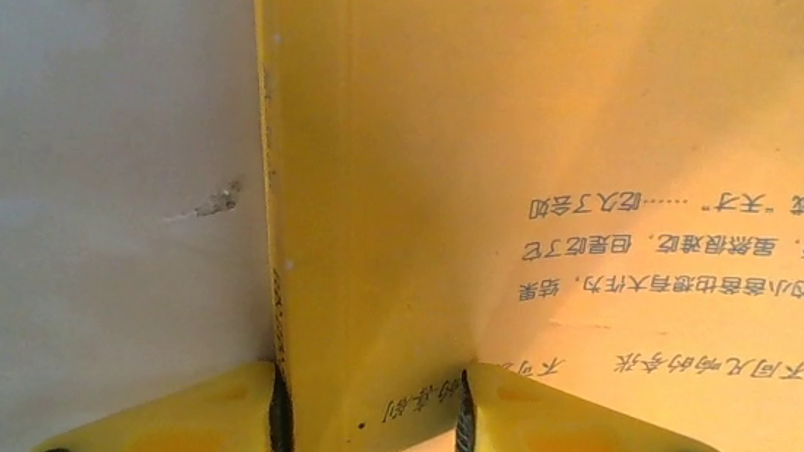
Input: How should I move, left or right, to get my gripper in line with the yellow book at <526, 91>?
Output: right
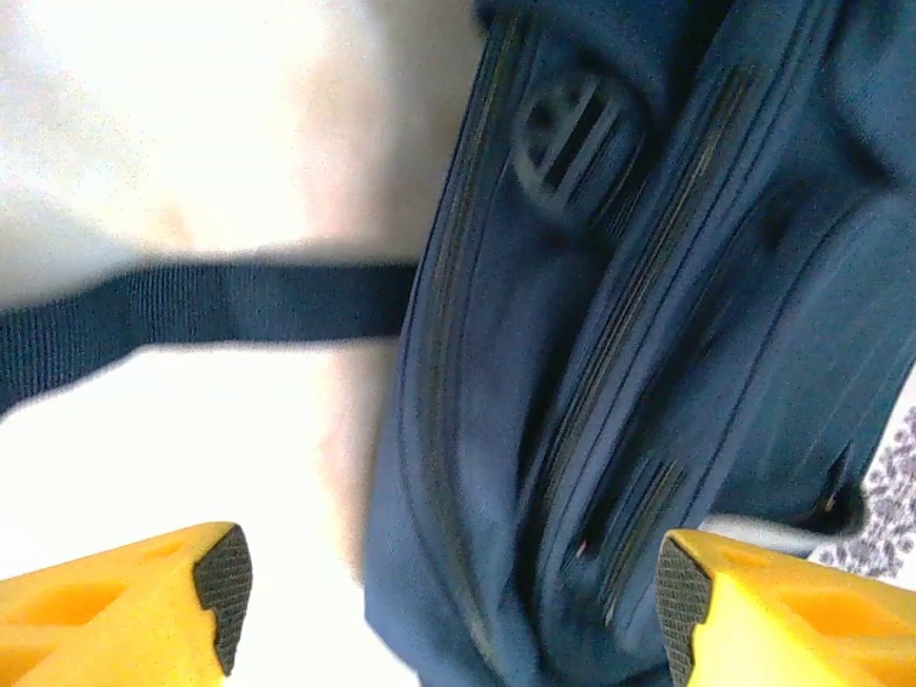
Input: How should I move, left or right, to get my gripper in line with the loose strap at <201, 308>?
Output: left
